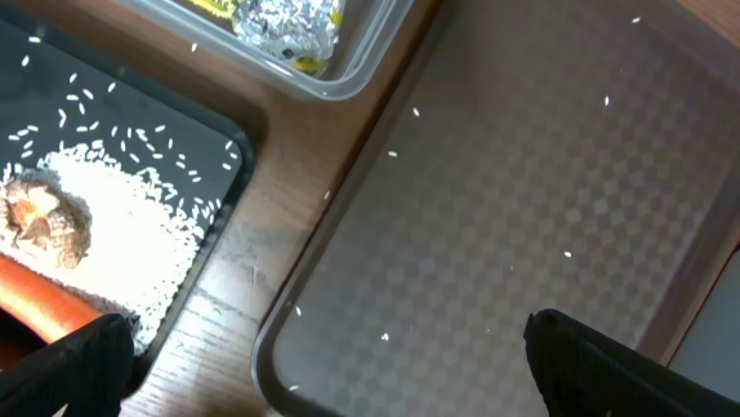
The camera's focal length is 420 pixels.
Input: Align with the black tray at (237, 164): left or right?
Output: Left, no doubt.
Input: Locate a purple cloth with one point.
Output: I can't find the purple cloth in this picture.
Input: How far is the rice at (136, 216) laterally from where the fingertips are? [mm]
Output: My estimate is 129mm to the left.
